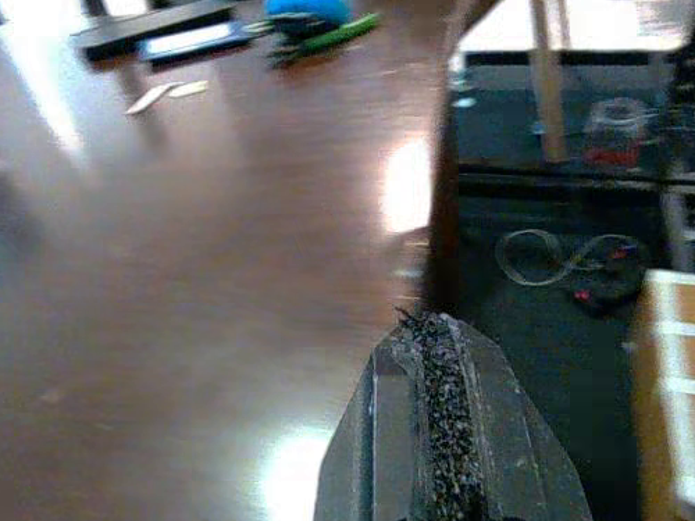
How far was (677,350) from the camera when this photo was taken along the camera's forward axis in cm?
75.9

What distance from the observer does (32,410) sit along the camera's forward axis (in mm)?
229

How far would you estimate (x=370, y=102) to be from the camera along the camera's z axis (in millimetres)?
439

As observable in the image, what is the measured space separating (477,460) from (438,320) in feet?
0.106

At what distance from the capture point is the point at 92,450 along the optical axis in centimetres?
20.9

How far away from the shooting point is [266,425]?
206 millimetres

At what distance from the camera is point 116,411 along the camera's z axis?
22.3 cm

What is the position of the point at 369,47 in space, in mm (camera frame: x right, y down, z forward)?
(21, -206, 554)

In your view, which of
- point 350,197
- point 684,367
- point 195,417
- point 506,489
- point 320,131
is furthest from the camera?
point 684,367

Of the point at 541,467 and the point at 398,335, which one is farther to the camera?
the point at 398,335

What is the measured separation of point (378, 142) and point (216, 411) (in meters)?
0.226

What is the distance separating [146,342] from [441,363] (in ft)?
0.657

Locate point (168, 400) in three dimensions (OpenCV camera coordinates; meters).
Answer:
(-0.071, 0.056, 0.225)

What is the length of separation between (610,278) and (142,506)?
1253 mm

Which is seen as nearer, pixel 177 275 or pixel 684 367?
pixel 177 275

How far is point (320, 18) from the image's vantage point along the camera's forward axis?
550 mm

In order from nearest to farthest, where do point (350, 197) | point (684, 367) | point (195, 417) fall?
1. point (195, 417)
2. point (350, 197)
3. point (684, 367)

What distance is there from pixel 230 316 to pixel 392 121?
20.7 centimetres

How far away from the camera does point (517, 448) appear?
72 millimetres

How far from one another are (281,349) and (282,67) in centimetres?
38.2

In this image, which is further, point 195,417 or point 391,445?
point 195,417

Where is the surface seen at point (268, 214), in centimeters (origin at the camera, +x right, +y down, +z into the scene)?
(-4.6, -2.6, 33.2)

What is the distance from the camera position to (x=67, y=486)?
19.8 cm
